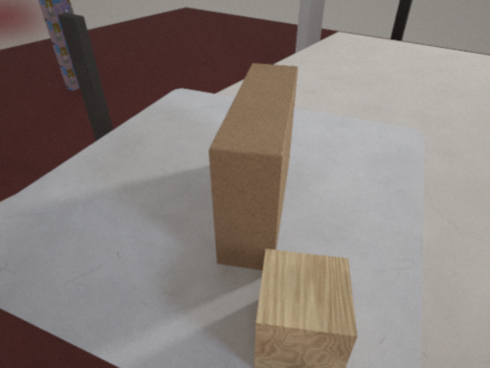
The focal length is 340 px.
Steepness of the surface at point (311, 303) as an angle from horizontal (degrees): 0°
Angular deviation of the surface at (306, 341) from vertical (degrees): 0°
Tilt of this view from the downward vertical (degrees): 53°
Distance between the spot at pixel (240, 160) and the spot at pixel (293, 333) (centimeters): 10 centimeters
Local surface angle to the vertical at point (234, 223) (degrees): 0°
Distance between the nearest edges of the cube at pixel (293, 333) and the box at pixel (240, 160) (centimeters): 2 centimeters
